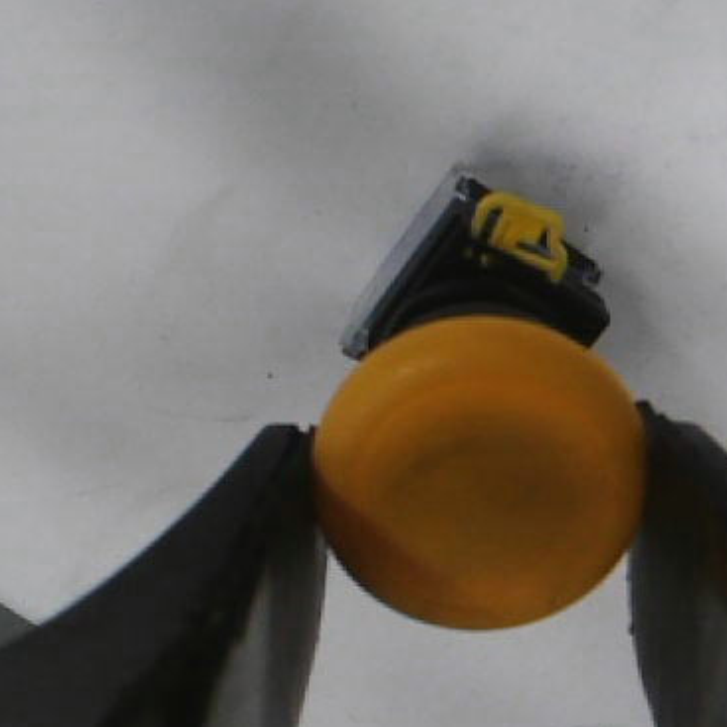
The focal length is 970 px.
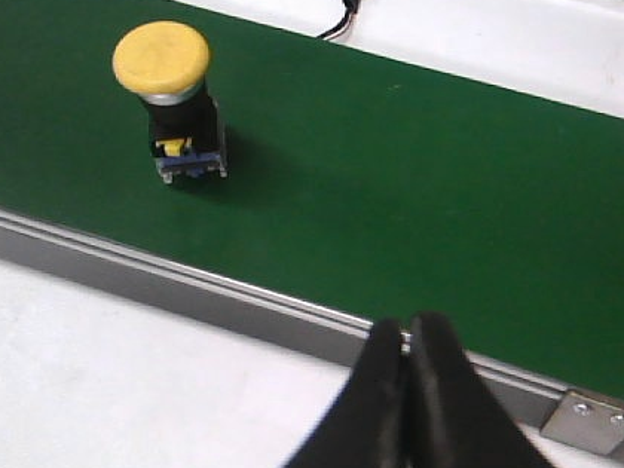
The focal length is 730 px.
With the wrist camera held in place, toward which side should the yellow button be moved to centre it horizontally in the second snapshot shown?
right
